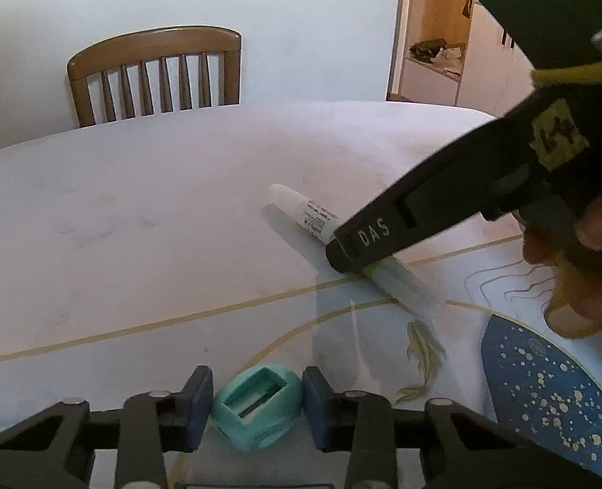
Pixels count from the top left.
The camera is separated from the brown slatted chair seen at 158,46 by 86.3 cm.
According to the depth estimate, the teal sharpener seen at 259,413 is 12.2 cm from the camera.
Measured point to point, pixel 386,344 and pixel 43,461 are 16.5 cm apart.
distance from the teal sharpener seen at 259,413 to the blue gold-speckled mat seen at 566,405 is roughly 17.0 cm
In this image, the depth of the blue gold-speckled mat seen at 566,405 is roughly 16.6 cm.
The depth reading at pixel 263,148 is 35.1 cm.
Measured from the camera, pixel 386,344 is 19.2 cm away.
